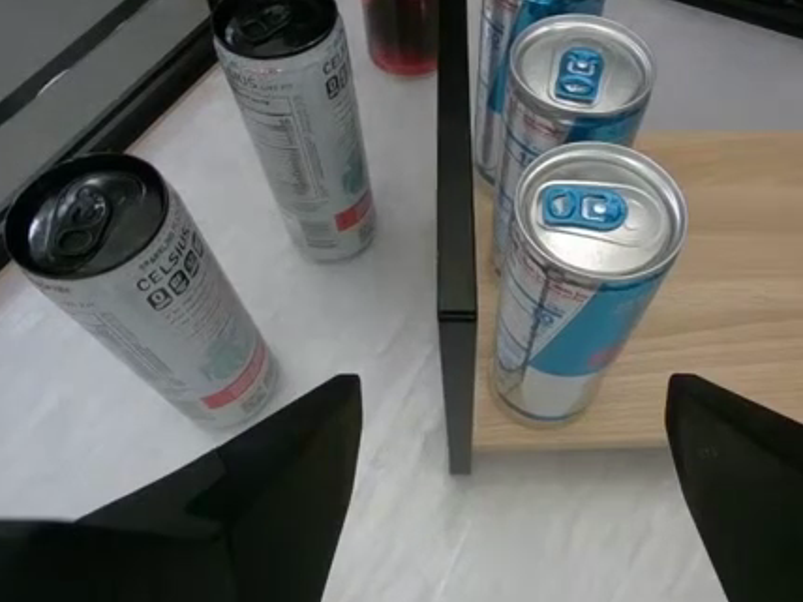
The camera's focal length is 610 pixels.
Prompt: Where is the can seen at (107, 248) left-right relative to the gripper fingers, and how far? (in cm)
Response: Just about 12.5cm to the left.

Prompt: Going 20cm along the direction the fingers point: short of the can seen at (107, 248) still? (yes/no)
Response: no

